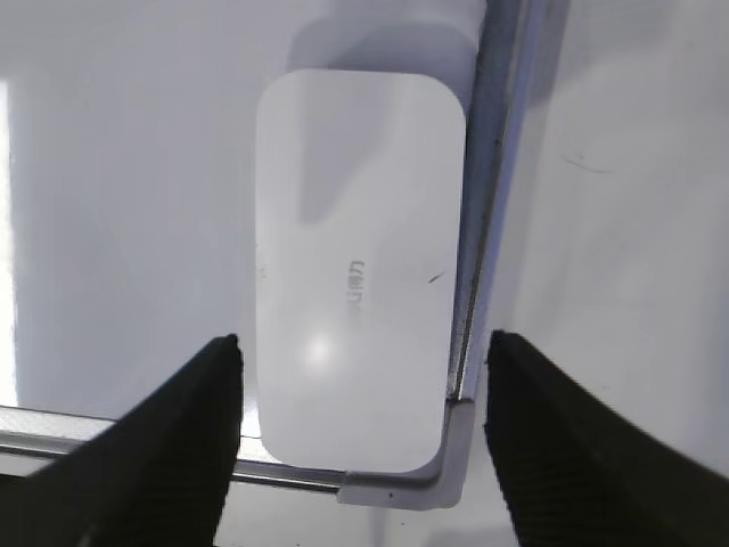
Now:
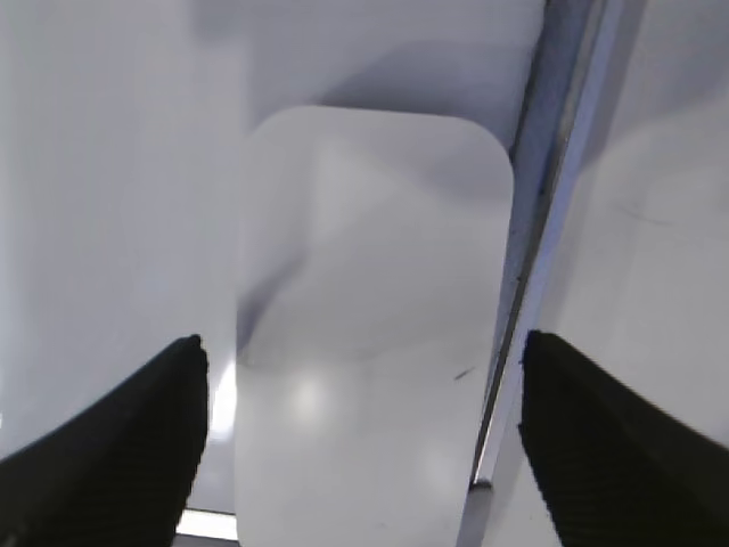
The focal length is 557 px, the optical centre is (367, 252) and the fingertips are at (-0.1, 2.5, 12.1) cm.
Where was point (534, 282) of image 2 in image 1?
[495, 221]
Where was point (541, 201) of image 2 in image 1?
[496, 150]
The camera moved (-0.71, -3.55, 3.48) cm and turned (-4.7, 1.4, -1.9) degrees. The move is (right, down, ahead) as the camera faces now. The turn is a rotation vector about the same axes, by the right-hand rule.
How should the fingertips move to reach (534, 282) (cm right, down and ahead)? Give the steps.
Match in image 1: (495, 221)
Lens distortion: small
With the camera's turn undone = (495, 221) rotated by (4.7, -1.4, 1.9) degrees = (483, 179)
Disparity in y = 179 - 282 = -103 px
Pixels from centre = 179 - 252 = -73 px
Depth = (focal length * move down - pixels from centre * move ahead) / disparity = (557 * (-3.55) - (-73) * 3.48) / (-103) = (-1977.35 - (-254.04)) / (-103) = -1723.31 / (-103) = 16.7 cm
Right of the camera = (x - centre x) * depth / focal length = (534 - 367) * 16.7 / 557 = 5.0 cm
Down from the camera = (y - centre y) * depth / focal length = (282 - 252) * 16.7 / 557 = 0.9 cm
Offset = (right, down, depth) - fingertips = (5.0, 0.9, 16.7) - (-0.1, 2.5, 12.1) = (5.1, -1.6, 4.6) cm
Would the fingertips close on that exact spot? no
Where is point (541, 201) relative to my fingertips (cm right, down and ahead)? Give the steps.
Match in image 1: (496, 150)
Lens distortion: small
With the camera's turn undone = (496, 150) rotated by (4.7, -1.4, 1.9) degrees = (488, 107)
Disparity in y = 107 - 201 = -94 px
Pixels from centre = 107 - 252 = -145 px
Depth = (focal length * move down - pixels from centre * move ahead) / disparity = (557 * (-3.55) - (-145) * 3.48) / (-94) = (-1977.35 - (-504.6)) / (-94) = -1472.75 / (-94) = 15.7 cm
Right of the camera = (x - centre x) * depth / focal length = (541 - 367) * 15.7 / 557 = 4.9 cm
Down from the camera = (y - centre y) * depth / focal length = (201 - 252) * 15.7 / 557 = -1.4 cm
Offset = (right, down, depth) - fingertips = (4.9, -1.4, 15.7) - (-0.1, 2.5, 12.1) = (5.0, -3.9, 3.6) cm
Would the fingertips close on that exact spot? no
